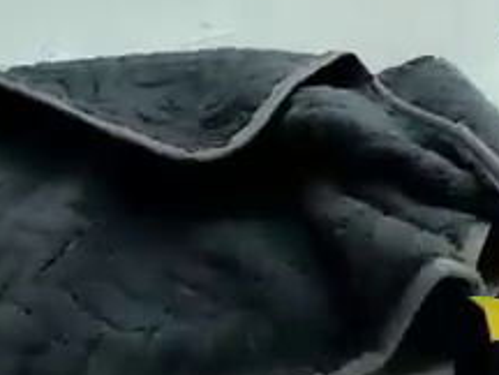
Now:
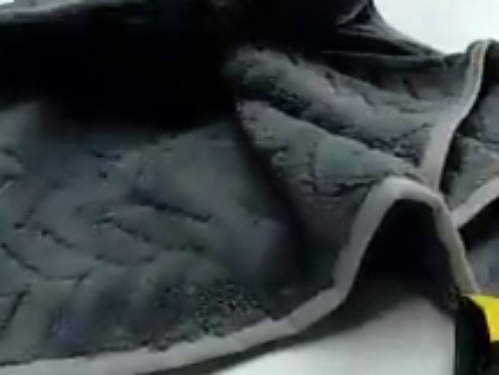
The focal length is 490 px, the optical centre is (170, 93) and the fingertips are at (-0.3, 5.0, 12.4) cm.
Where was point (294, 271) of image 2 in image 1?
[344, 334]
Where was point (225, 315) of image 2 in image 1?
[280, 370]
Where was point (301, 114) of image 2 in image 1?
[358, 195]
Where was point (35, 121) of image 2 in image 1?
[97, 179]
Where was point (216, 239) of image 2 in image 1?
[274, 301]
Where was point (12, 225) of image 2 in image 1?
[83, 278]
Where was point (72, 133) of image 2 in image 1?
[134, 193]
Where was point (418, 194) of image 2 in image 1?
[460, 273]
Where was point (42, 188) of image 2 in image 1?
[112, 245]
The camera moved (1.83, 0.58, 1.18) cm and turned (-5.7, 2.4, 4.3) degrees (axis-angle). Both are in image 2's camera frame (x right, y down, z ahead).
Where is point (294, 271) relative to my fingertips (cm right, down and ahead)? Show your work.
Same point in image 1: (344, 334)
Lens distortion: too large to triangulate
Depth by eye: about 13.7 cm
Right of the camera: about 3.7 cm
Down from the camera: about 5.4 cm
From the fingertips = (right, down, depth) - fingertips = (3.7, 5.4, 13.7) - (-0.3, 5.0, 12.4) = (4.0, 0.4, 1.3) cm
Between the fingers? maybe
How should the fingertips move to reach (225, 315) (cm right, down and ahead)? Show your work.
Same point in image 1: (280, 370)
Lens distortion: too large to triangulate
Depth by eye: about 13.3 cm
Right of the camera: about 1.6 cm
Down from the camera: about 6.5 cm
From the fingertips = (right, down, depth) - fingertips = (1.6, 6.5, 13.3) - (-0.3, 5.0, 12.4) = (1.9, 1.5, 0.9) cm
Between the fingers? maybe
